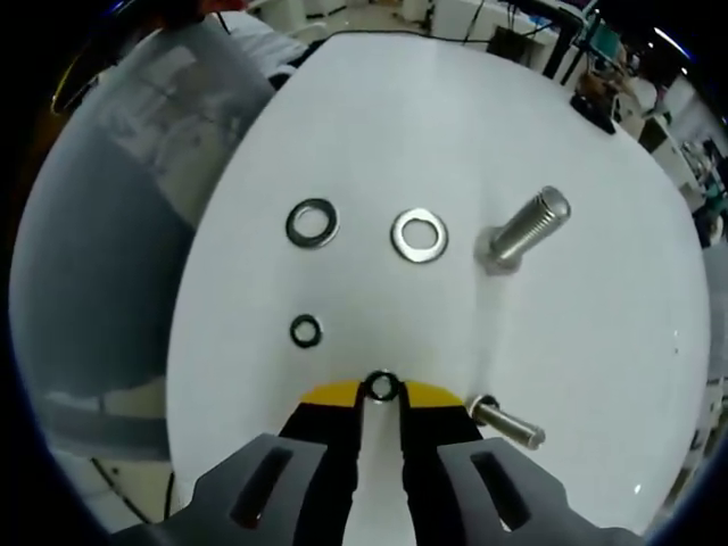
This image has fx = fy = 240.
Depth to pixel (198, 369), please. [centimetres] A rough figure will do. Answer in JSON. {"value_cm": 12}
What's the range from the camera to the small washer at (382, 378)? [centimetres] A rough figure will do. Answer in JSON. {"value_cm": 12}
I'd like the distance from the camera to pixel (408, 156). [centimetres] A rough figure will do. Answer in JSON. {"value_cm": 16}
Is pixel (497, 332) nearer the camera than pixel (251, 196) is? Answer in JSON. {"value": true}
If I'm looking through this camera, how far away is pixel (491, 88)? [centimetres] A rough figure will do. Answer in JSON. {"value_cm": 19}
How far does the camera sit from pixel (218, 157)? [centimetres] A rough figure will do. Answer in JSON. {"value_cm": 21}
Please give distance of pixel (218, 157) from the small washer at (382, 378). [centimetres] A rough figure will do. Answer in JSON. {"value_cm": 28}
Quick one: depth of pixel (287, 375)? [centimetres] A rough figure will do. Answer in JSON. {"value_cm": 12}
